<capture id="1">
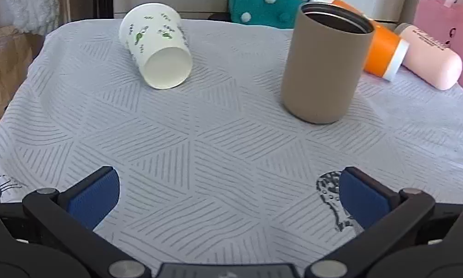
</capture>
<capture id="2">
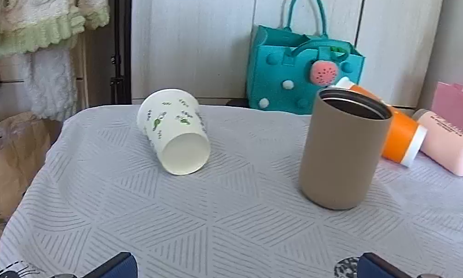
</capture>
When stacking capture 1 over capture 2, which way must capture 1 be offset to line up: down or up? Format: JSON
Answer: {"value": "down"}
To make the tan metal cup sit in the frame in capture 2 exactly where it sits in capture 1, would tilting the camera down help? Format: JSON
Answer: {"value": "yes"}
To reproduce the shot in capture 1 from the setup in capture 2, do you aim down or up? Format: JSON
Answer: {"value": "down"}
